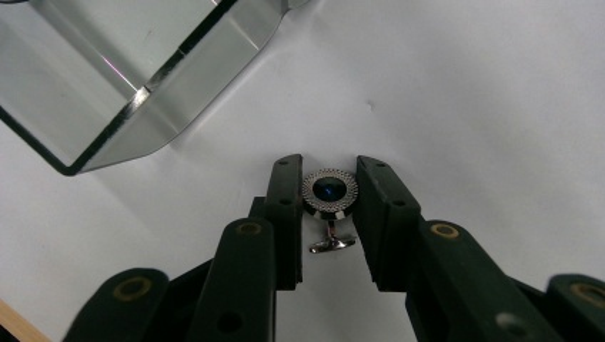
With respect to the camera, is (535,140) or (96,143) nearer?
(96,143)

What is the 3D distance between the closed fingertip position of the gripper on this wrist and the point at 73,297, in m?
0.102

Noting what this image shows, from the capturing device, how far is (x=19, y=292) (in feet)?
0.376

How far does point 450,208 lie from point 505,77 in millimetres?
47

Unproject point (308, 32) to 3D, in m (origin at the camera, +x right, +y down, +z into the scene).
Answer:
(0.002, -0.045, 0.099)

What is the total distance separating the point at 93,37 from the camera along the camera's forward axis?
9.8 cm

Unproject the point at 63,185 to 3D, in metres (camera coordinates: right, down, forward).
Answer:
(-0.083, 0.005, 0.107)

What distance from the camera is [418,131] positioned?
105 mm

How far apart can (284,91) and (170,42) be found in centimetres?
4.0

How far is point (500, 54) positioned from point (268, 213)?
0.298ft

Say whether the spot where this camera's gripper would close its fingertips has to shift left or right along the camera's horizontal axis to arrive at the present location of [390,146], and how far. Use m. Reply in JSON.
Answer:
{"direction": "right", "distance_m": 0.021}

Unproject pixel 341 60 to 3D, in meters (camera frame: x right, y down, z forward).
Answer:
(0.013, -0.036, 0.100)

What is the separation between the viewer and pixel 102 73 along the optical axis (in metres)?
0.100

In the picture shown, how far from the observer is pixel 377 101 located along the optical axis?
0.337 feet

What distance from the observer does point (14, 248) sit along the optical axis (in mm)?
112

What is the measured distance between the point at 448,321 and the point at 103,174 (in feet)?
0.365

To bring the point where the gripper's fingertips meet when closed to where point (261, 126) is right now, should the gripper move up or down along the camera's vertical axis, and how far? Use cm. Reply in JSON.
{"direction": "up", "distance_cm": 2.4}

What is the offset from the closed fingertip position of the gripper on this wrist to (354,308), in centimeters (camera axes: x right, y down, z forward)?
(1.1, 4.3, 0.4)

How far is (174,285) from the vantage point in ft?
0.200

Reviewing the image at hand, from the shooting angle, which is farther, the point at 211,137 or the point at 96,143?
the point at 211,137

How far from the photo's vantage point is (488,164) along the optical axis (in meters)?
0.107

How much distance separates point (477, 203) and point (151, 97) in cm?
10.7

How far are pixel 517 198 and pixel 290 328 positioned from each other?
0.095 m

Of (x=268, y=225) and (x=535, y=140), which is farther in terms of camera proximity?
(x=535, y=140)

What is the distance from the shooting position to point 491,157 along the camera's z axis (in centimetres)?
10.6
